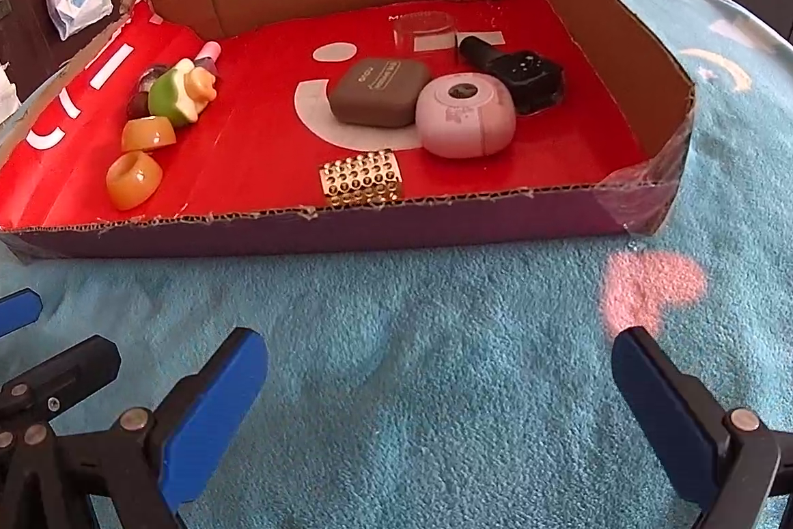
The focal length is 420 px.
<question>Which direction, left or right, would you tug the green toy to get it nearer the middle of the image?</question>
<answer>right</answer>
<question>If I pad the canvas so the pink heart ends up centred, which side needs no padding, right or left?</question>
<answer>left</answer>
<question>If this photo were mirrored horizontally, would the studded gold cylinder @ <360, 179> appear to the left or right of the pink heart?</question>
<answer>right</answer>
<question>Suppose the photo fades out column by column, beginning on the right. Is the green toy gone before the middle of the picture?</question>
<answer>no</answer>
